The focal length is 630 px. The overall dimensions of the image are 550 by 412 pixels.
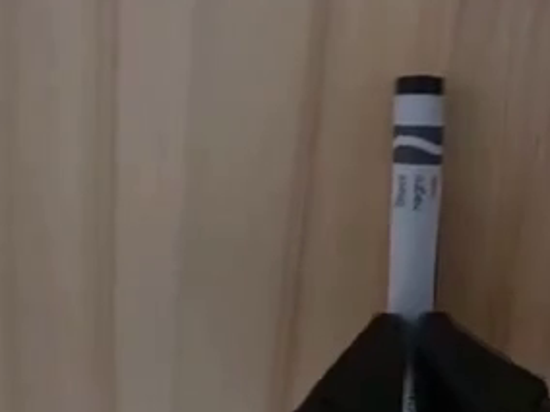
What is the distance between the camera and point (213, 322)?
4.43 inches

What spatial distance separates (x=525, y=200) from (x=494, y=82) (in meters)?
0.020

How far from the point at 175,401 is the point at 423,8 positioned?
8.1 cm

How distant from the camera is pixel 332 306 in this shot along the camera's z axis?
0.355 ft

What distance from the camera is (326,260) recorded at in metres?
0.107

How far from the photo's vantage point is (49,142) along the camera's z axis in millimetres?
114

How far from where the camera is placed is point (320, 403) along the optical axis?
0.070 metres

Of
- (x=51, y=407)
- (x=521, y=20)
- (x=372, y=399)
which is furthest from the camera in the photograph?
(x=51, y=407)

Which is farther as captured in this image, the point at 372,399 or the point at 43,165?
the point at 43,165

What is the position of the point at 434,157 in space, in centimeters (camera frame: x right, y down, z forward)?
(2.5, -0.8, 9.7)

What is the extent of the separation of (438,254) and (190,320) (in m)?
0.045

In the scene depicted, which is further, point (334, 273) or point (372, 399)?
point (334, 273)

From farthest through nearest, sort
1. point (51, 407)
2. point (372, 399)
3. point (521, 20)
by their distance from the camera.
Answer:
point (51, 407), point (521, 20), point (372, 399)

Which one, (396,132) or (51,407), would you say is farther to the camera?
(51,407)

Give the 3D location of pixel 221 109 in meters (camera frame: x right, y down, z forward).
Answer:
(-0.008, -0.016, 0.108)

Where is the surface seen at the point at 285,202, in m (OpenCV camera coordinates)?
(0.002, -0.001, 0.108)

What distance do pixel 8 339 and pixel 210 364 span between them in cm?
3.7

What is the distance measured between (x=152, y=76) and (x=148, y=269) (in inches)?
1.31

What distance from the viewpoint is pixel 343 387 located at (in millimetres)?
74

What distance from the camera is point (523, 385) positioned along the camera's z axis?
73 millimetres

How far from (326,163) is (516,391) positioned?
50 millimetres

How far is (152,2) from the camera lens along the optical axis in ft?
0.356

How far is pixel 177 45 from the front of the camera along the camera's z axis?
0.108 meters
